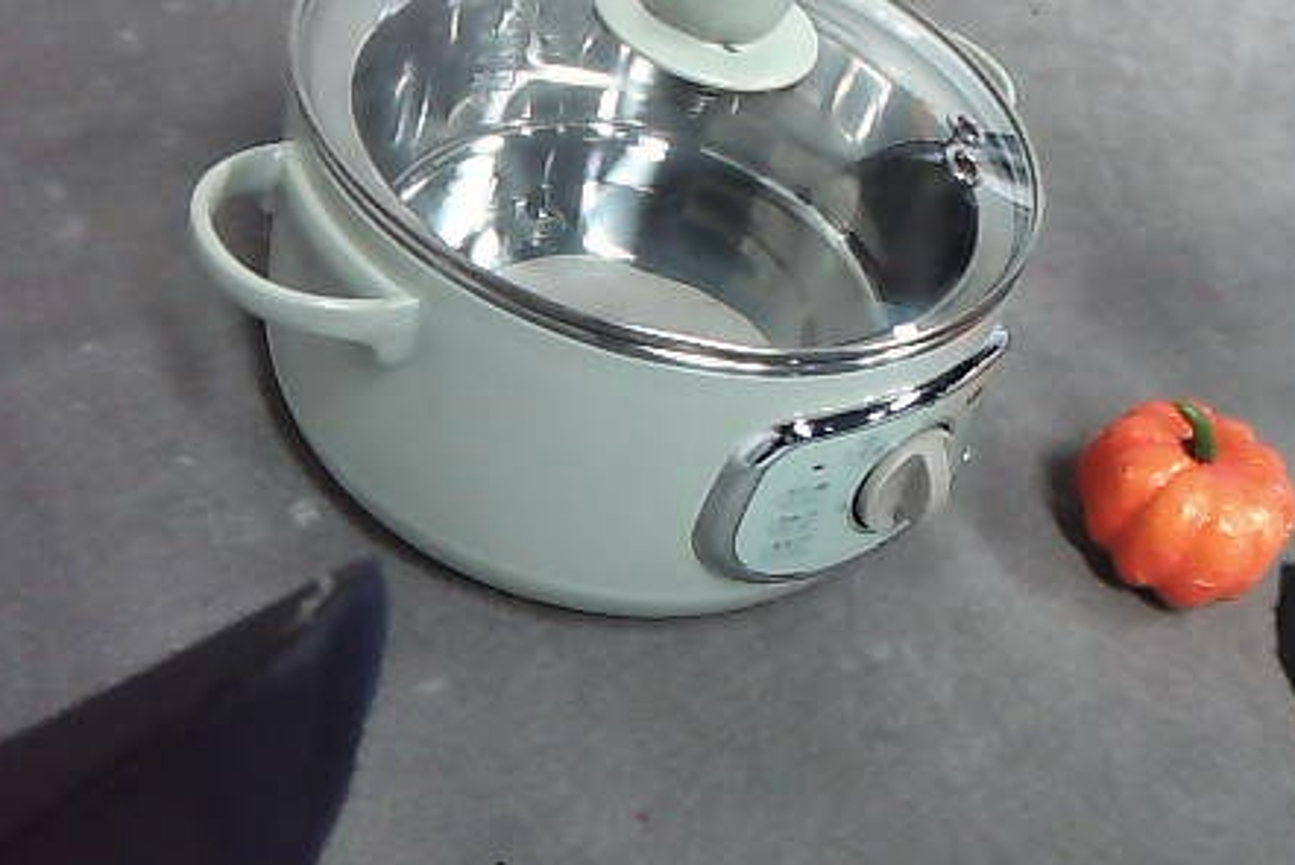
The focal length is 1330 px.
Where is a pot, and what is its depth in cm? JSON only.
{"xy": [555, 414], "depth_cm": 36.2}
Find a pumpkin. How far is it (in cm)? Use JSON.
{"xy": [1188, 499], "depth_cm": 49.4}
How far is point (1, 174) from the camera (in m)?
0.510
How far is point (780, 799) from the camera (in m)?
0.416
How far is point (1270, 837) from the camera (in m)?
0.458
